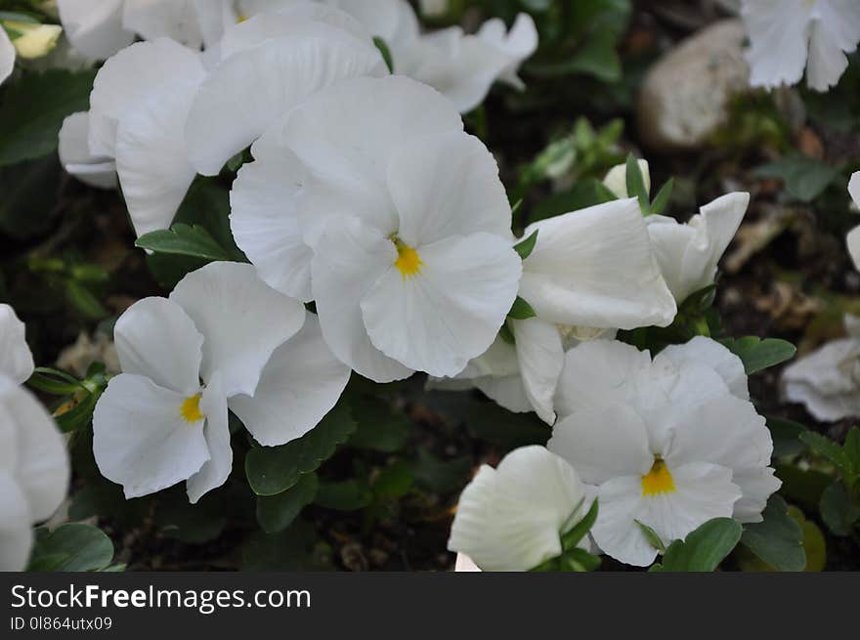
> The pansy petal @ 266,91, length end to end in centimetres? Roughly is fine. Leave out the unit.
4
